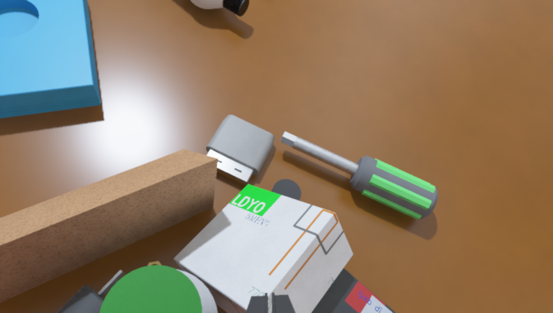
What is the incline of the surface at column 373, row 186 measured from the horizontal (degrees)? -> 69°
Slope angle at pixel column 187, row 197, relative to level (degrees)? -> 90°
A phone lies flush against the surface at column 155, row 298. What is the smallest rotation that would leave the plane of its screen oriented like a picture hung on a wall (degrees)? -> 90°
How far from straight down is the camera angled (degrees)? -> 30°
